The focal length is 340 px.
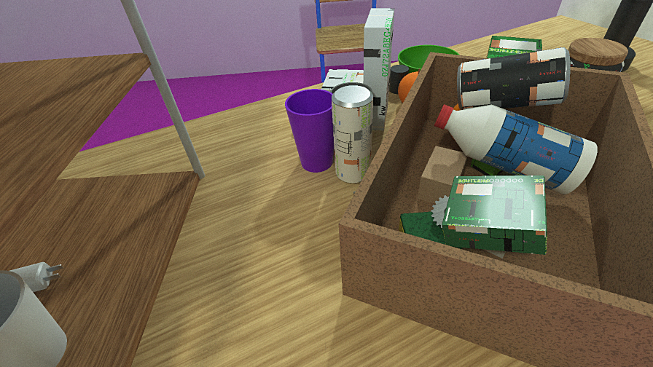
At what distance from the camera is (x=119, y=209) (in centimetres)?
48.0

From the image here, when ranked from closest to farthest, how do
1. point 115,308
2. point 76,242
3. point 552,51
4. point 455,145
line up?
point 115,308 → point 552,51 → point 76,242 → point 455,145

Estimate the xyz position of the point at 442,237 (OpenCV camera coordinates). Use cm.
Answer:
(13.0, 6.1, 38.5)

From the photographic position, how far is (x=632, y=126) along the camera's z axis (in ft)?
1.25

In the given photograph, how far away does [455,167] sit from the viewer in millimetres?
451

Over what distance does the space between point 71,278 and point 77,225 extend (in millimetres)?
91

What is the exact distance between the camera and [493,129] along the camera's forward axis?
40.3cm

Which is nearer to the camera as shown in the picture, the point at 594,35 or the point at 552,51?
the point at 552,51

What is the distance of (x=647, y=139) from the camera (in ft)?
1.16

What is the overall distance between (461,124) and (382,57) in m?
0.17

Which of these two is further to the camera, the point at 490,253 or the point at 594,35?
the point at 594,35

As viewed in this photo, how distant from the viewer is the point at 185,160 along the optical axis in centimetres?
57.3

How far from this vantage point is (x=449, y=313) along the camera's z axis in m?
0.32

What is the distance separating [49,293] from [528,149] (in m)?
0.57

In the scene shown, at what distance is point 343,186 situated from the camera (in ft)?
1.65

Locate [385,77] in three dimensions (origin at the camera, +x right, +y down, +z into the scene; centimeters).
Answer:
(9.1, -16.5, 53.2)

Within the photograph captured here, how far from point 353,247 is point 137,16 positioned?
342mm
